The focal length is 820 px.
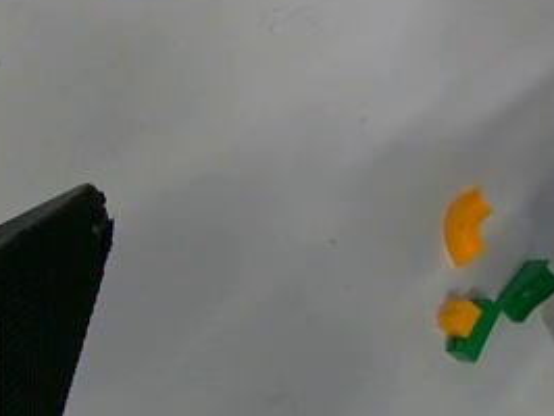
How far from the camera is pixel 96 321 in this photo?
1.190ft

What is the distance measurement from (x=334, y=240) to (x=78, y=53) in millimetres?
148

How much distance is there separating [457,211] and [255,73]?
0.128 metres

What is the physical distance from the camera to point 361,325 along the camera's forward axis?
40.5 centimetres

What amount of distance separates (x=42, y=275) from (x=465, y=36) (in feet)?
1.177

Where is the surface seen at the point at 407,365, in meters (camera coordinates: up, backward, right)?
(-0.077, -0.411, 0.065)

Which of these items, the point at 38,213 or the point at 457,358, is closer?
the point at 38,213

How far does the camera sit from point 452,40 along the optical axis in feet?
1.440

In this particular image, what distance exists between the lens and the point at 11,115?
35.7 centimetres

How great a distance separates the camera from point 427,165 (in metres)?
0.426

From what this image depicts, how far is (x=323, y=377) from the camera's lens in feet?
1.297

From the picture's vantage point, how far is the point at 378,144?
0.417 meters

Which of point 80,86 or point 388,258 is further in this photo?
point 388,258

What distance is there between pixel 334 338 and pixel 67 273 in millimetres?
273

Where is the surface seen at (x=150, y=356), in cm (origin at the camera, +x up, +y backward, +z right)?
(-6.3, -37.0, -5.3)

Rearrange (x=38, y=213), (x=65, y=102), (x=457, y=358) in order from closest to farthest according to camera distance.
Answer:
(x=38, y=213), (x=65, y=102), (x=457, y=358)

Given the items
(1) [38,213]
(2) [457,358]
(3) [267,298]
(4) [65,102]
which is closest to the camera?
(1) [38,213]

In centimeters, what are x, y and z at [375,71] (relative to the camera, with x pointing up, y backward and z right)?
(7.1, -42.0, 5.2)

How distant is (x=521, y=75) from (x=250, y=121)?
16.7cm

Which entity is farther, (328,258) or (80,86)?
(328,258)

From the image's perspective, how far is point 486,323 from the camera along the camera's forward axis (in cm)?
41.3

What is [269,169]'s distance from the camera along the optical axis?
0.395 meters

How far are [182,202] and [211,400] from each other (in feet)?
0.289
